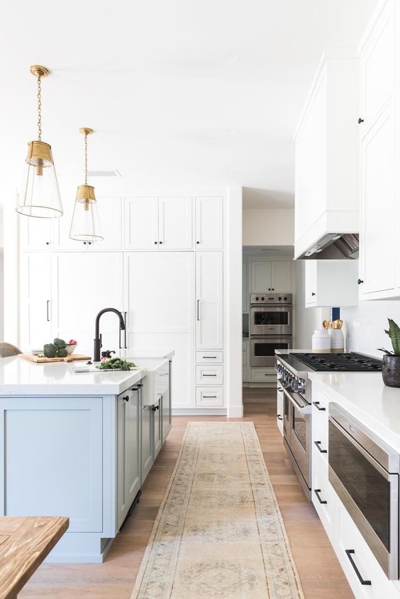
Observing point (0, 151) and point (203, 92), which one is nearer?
point (203, 92)

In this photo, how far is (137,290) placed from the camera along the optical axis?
16.8ft

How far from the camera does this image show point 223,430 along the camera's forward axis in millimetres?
4438

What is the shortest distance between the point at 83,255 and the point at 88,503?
3.60 meters

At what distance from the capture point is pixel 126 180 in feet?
16.0

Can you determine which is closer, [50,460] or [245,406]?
[50,460]

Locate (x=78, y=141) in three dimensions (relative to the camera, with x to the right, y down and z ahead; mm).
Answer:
(-1087, -1411, 3789)

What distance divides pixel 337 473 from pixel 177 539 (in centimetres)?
99

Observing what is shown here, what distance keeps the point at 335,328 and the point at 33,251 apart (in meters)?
3.63

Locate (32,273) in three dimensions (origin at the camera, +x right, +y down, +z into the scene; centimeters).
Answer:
(-205, -32, 520)

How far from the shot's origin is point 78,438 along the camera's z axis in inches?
80.0

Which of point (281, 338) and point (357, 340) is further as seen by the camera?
point (281, 338)

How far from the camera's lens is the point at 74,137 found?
3.68 metres

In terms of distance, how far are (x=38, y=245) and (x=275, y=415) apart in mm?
3528

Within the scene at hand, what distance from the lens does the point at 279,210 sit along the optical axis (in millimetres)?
6016

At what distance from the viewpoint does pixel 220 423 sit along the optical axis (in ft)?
15.6

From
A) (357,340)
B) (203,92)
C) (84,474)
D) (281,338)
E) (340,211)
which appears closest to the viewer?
(84,474)

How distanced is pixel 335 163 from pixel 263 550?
2.13 metres

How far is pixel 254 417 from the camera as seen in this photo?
4973 millimetres

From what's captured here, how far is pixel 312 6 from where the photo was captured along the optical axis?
2.07m

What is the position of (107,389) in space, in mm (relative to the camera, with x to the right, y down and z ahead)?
(-431, 421, 1975)

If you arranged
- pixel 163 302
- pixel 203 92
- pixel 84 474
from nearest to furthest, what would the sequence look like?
pixel 84 474
pixel 203 92
pixel 163 302

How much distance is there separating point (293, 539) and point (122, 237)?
12.5 ft
